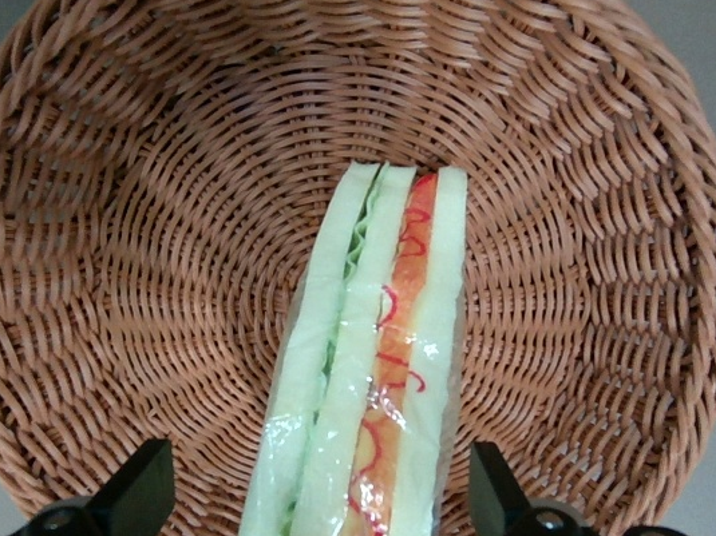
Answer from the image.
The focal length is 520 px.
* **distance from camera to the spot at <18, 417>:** 20.9 centimeters
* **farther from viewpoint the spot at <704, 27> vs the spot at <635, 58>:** the spot at <704, 27>
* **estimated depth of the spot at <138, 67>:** 19.6 centimeters
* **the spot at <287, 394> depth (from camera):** 14.2 centimeters
